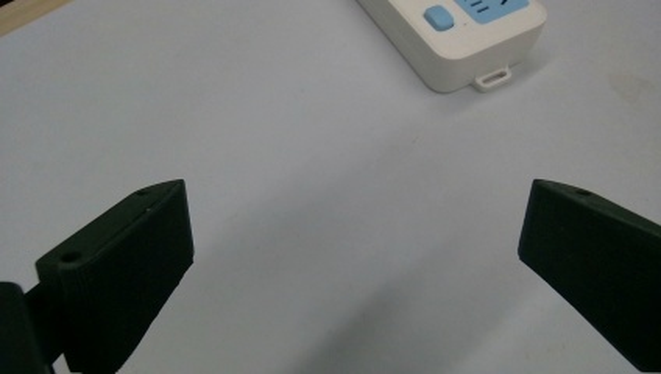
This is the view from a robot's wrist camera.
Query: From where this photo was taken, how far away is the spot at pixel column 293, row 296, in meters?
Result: about 0.164 meters
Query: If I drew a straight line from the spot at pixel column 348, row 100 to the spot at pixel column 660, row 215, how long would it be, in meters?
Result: about 0.170 meters
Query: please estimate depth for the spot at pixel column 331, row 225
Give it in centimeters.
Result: about 17.8 centimeters
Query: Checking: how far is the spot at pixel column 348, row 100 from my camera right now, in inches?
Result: about 8.4 inches
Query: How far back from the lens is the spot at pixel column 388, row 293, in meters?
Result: about 0.160 meters
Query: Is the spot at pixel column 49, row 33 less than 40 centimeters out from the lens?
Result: yes
